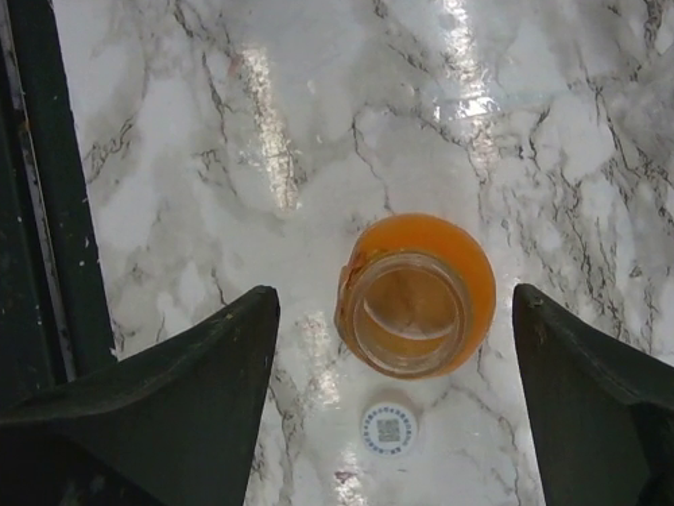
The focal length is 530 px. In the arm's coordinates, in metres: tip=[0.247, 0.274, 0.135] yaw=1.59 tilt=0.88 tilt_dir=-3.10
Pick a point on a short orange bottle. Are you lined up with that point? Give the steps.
Short orange bottle: pixel (415, 302)
Going straight down, the gripper lands at: (396, 291)
Offset right in the picture ≈ 0.006 m
Offset up in the picture ≈ -0.004 m
Picture right, in the arm's axes = (cos(yaw), sin(yaw)) = (cos(1.59), sin(1.59)) = (-0.019, 1.000)
Picture up, in the arm's axes = (-sin(yaw), cos(yaw)) = (-1.000, -0.019)
Move = offset right × picture right + offset up × picture up = 0.006 × (-0.019, 1.000) + (-0.004) × (-1.000, -0.019) = (0.004, 0.006) m
New position = tip + move = (0.247, 0.274) + (0.004, 0.006) = (0.251, 0.280) m
Length of the move = √(0.004² + 0.006²) = 0.007 m
Lined up (within 0.02 m)? 0.007 < 0.02, so yes
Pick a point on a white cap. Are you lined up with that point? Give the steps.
White cap: pixel (388, 427)
Going straight down, the gripper lands at: (396, 291)
Offset right in the picture ≈ -0.011 m
Offset up in the picture ≈ -0.079 m
Picture right, in the arm's axes = (cos(yaw), sin(yaw)) = (cos(1.59), sin(1.59)) = (-0.019, 1.000)
Picture up, in the arm's axes = (-sin(yaw), cos(yaw)) = (-1.000, -0.019)
Move = offset right × picture right + offset up × picture up = -0.011 × (-0.019, 1.000) + (-0.079) × (-1.000, -0.019) = (0.079, -0.009) m
New position = tip + move = (0.247, 0.274) + (0.079, -0.009) = (0.326, 0.265) m
Length of the move = √(0.079² + (-0.009)²) = 0.080 m
Lined up (within 0.02 m)? 0.080 ≥ 0.02, so no
